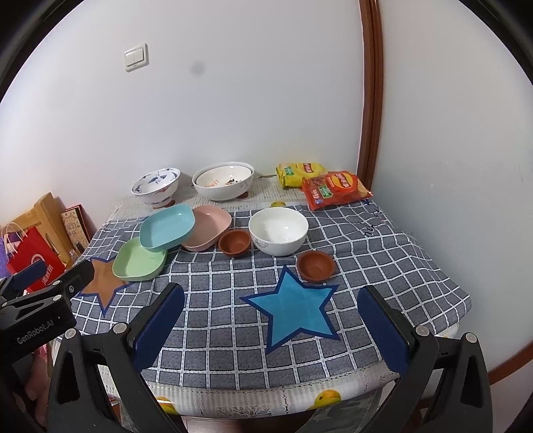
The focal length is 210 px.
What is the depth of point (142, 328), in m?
0.066
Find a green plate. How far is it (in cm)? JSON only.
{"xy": [139, 259], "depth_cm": 42.4}
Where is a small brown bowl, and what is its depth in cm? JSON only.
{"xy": [235, 242], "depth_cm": 45.5}
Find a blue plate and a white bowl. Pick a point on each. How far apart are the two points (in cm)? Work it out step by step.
Blue plate: at (167, 226), depth ≈ 46.8 cm
White bowl: at (278, 234), depth ≈ 46.0 cm
Offset across the image ≈ 27.5 cm
Depth offset = 46.8 - 46.0 = 0.8 cm
Distance = √(offset across the image² + depth offset²) = √(27.5² + 0.8²) = 27.5 cm
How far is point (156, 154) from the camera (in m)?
0.634
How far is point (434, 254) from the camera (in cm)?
46.2
